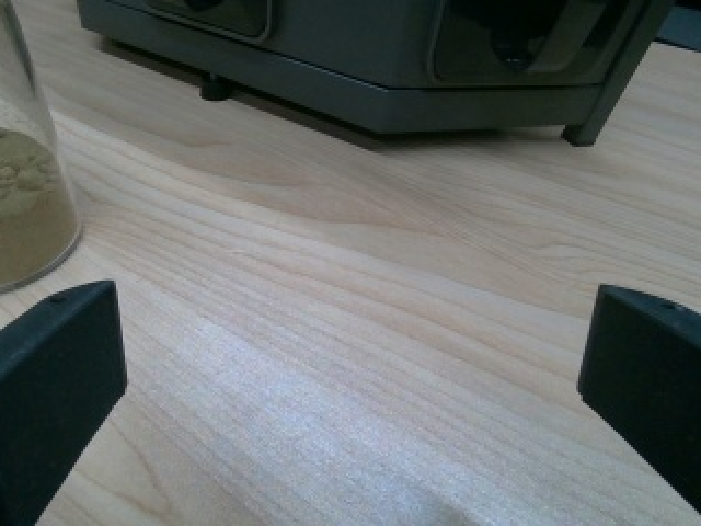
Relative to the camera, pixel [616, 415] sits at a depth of 8.8 cm.
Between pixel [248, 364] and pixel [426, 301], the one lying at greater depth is pixel [426, 301].
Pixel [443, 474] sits 13.7 cm from the camera.
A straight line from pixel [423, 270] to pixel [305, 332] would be 5.8 cm long.
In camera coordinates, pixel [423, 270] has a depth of 19.7 cm.
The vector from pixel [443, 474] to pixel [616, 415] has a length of 6.2 cm.
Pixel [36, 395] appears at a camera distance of 6.0 cm.
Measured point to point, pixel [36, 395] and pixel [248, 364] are 9.8 cm apart.
